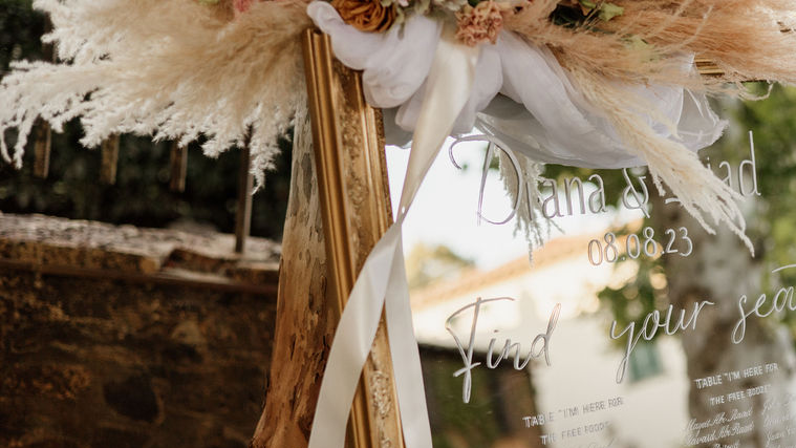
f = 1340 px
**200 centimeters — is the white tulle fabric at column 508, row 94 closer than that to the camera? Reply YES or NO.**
YES.

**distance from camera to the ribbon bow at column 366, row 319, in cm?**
148.9

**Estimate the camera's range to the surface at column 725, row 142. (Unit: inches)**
73.1

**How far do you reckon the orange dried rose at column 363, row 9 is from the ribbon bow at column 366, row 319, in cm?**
34.0

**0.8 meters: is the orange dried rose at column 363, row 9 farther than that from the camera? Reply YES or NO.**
YES.

